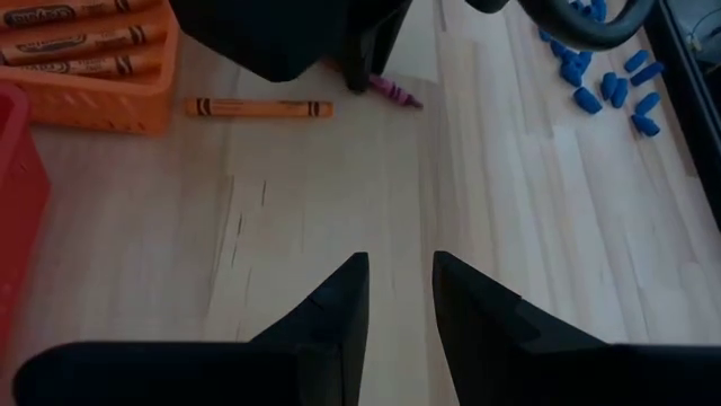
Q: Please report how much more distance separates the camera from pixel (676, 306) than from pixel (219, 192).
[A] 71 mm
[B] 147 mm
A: [A]
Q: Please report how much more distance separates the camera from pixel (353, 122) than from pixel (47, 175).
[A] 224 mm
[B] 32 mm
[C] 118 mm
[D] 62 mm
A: [D]
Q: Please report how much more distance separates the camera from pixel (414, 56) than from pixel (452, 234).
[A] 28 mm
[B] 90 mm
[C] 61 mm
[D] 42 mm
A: [D]
